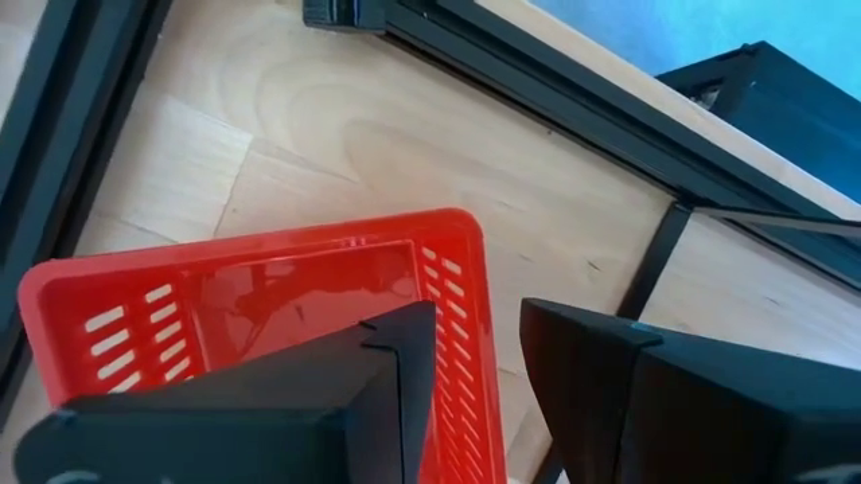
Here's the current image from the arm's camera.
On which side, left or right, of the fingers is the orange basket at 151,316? Should be left.
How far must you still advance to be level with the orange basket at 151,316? 1.2 in in the pointing direction.
